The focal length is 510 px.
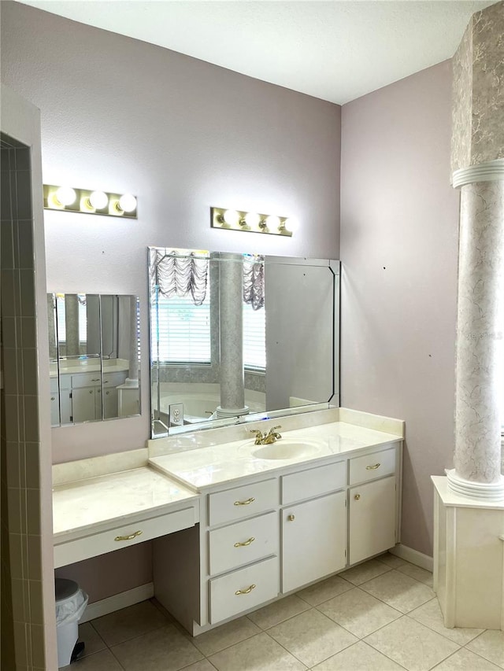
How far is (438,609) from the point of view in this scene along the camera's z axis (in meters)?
2.55

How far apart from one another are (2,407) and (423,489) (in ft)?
7.65

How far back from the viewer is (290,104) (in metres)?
3.11

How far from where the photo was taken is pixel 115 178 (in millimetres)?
2479

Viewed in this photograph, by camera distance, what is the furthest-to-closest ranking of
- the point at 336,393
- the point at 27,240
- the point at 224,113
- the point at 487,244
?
the point at 336,393 → the point at 224,113 → the point at 487,244 → the point at 27,240

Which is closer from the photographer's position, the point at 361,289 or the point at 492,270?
the point at 492,270

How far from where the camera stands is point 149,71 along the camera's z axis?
8.36ft

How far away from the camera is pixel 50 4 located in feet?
7.20

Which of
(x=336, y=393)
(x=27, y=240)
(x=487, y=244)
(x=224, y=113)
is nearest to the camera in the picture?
(x=27, y=240)

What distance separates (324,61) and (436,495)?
2375 millimetres

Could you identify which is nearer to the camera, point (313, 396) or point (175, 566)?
point (175, 566)

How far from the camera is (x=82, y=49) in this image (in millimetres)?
2342

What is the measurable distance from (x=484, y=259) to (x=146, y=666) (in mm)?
2324

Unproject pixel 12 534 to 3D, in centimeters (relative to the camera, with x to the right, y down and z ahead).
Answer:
(-74, 61, 158)

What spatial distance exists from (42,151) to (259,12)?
3.76 ft

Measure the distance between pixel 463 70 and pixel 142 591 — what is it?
9.98 ft

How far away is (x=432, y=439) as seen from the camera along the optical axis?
9.49ft

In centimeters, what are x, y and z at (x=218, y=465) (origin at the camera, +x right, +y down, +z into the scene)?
(-16, 64, 251)

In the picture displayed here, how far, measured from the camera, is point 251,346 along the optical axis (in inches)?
119

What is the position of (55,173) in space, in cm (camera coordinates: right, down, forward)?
(-88, -73, 230)

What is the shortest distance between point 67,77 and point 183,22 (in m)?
0.59

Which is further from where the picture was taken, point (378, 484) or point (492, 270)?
point (378, 484)

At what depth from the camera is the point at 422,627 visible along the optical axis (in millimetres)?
2410
